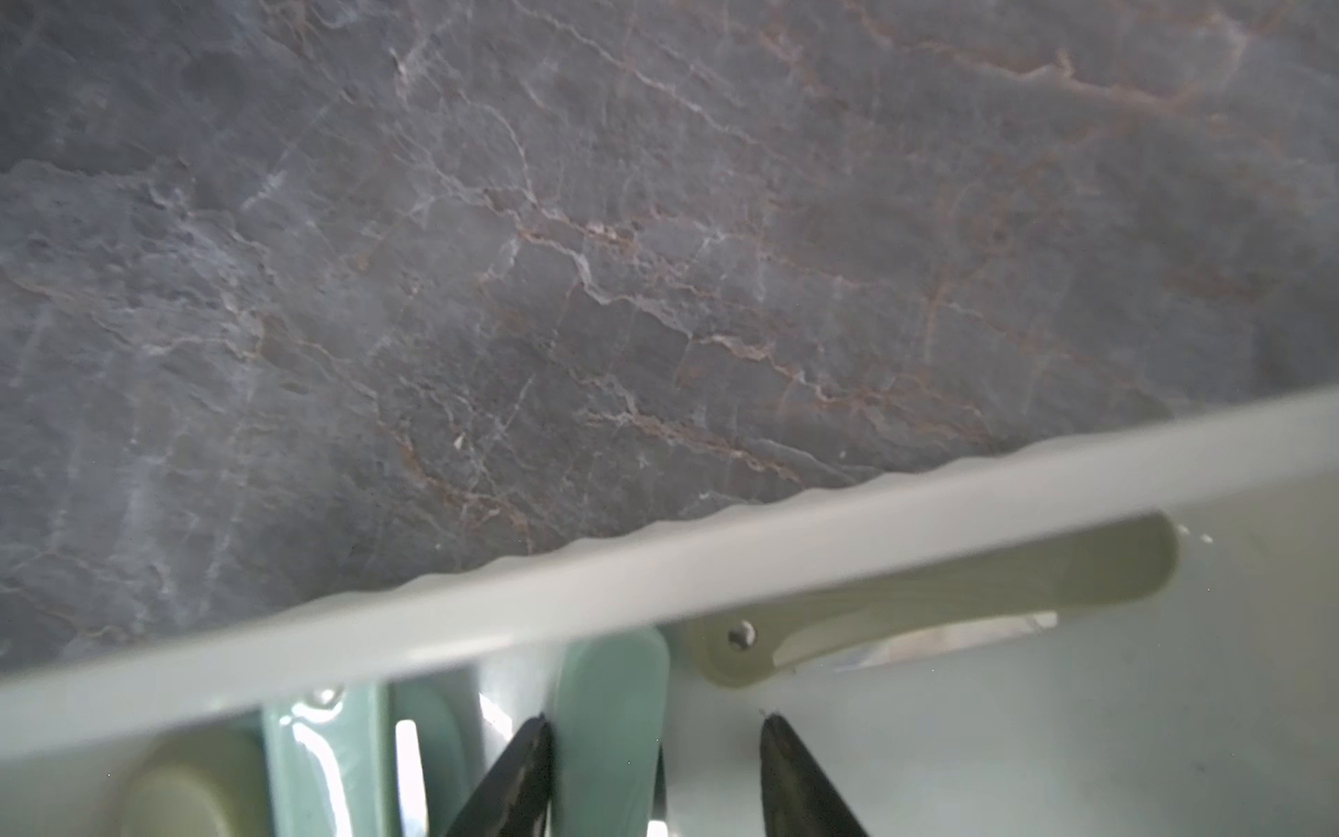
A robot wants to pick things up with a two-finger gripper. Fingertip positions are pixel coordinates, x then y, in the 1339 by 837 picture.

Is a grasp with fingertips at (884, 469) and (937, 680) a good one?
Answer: Yes

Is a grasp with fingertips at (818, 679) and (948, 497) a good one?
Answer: No

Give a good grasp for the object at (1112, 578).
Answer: [[882, 430], [956, 721]]

